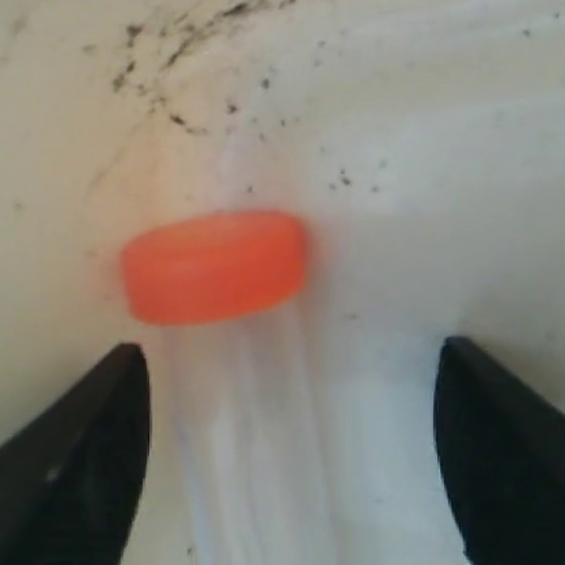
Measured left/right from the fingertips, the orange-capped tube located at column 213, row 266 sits 1.2 centimetres left.
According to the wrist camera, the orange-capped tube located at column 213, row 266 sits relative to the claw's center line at 2.6 centimetres up.
